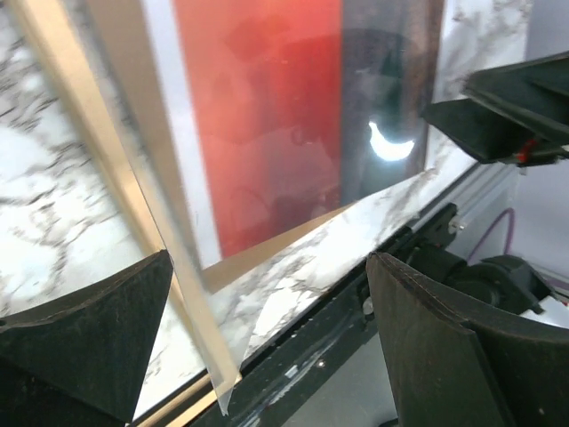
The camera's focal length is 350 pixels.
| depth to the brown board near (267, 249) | 30.4 centimetres |
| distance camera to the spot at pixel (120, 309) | 10.1 centimetres |
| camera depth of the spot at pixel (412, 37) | 31.6 centimetres |
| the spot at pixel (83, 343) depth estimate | 8.1 centimetres |
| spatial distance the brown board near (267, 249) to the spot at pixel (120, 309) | 20.6 centimetres |
